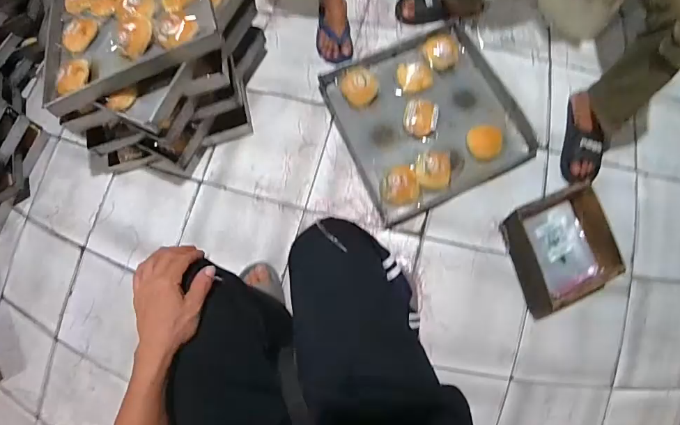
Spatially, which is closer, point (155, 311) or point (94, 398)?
point (155, 311)

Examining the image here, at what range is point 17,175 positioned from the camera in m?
1.10

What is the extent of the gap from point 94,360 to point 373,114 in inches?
41.16

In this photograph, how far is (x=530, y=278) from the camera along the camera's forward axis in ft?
2.99

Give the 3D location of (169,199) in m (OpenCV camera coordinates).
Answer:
(-0.472, -0.025, 1.128)

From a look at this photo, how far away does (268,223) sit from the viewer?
1.08 meters

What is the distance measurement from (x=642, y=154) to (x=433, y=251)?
2.336 feet

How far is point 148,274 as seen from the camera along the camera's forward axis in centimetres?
50.8

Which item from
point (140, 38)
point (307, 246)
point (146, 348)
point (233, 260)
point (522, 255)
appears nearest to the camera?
point (146, 348)

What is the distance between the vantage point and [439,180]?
40.53 inches

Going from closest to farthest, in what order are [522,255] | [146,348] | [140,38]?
[146,348] → [140,38] → [522,255]

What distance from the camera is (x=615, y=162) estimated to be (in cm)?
101.9

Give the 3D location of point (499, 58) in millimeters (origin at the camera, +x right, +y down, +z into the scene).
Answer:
(479, -436, 1144)

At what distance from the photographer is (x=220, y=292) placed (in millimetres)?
635

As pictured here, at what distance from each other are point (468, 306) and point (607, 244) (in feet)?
1.21

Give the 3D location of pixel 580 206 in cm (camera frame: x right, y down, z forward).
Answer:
(60.6, 0.7, 96.2)

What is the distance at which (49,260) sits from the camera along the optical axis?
43.35 inches

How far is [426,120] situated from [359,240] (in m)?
0.54

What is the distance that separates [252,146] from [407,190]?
431 mm

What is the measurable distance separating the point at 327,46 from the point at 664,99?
1.08 meters

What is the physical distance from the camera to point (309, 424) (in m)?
0.48

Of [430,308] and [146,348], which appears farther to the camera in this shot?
[430,308]

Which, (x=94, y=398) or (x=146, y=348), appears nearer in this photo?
(x=146, y=348)
